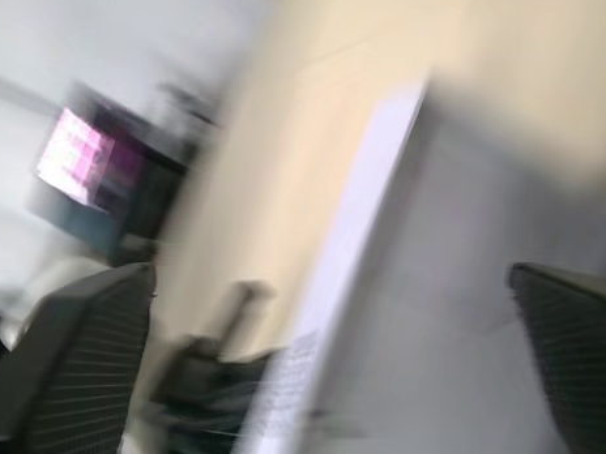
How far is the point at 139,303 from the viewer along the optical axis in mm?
94

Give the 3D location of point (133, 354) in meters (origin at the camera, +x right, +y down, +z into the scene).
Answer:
(-0.030, 0.022, 0.089)

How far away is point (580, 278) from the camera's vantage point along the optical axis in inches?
3.39

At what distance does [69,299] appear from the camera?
7.4 cm

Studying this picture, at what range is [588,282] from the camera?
0.084 metres

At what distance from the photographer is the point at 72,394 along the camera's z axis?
6.5 centimetres

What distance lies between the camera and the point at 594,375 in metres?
0.076

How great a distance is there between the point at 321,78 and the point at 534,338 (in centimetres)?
39.3

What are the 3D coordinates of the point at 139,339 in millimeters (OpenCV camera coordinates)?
(-30, 21, 92)

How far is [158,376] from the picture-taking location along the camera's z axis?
0.215 m

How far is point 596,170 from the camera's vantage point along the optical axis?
187 mm

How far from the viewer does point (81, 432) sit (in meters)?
0.066

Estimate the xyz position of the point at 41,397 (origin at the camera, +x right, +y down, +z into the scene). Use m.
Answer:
(-0.031, 0.020, 0.059)
